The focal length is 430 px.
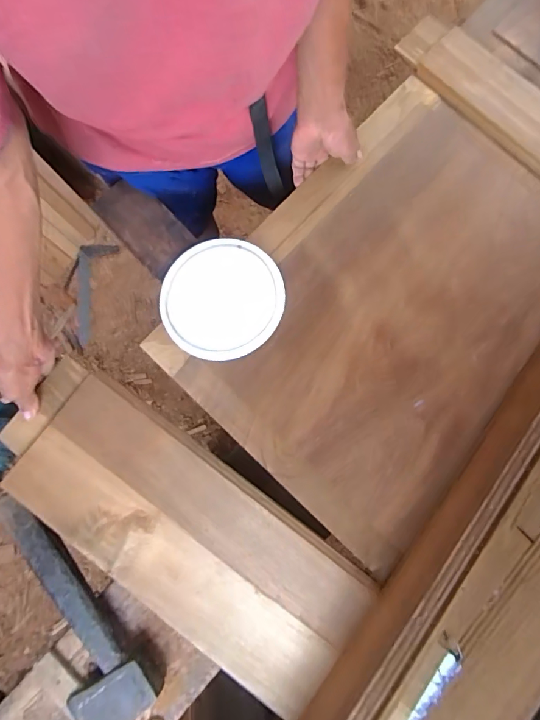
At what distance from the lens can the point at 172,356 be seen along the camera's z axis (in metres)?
0.61

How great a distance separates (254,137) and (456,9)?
1.37m

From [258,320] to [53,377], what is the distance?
0.969 feet

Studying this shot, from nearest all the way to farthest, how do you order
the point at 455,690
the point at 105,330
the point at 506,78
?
the point at 455,690
the point at 506,78
the point at 105,330

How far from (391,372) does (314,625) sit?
0.33 meters

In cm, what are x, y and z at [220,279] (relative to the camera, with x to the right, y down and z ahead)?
(-7.0, -11.9, 62.2)

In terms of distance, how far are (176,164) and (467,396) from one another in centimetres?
51.1

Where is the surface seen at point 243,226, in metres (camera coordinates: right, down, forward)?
(-0.079, -0.409, 1.289)

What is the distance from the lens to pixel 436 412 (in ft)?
1.92

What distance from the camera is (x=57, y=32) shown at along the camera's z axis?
24.6 centimetres

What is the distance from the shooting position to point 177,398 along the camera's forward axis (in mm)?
1257

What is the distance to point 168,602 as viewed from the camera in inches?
22.52

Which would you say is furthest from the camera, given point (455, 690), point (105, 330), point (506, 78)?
point (105, 330)

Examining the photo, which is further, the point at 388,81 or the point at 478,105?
the point at 388,81

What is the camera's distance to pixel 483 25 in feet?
2.15

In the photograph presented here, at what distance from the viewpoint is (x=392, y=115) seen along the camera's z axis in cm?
63.9

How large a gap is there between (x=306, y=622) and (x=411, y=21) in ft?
5.62

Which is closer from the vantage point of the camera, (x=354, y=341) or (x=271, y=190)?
(x=354, y=341)

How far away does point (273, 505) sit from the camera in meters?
0.59

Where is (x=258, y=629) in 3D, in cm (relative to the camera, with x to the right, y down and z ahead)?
(-1.2, 33.3, 56.8)

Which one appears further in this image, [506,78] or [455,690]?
[506,78]

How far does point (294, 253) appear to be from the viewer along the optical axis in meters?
0.61

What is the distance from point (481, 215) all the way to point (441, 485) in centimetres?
39.8
